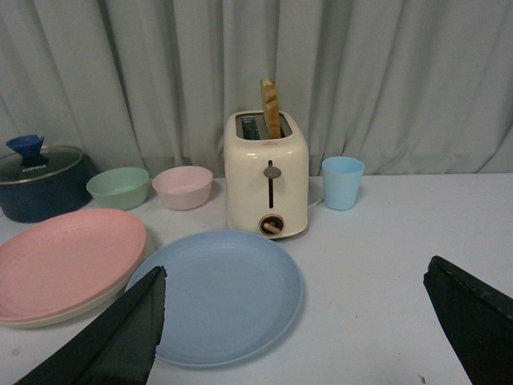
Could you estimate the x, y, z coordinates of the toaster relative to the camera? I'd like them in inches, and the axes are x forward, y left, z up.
17.4, -0.5, 1.5
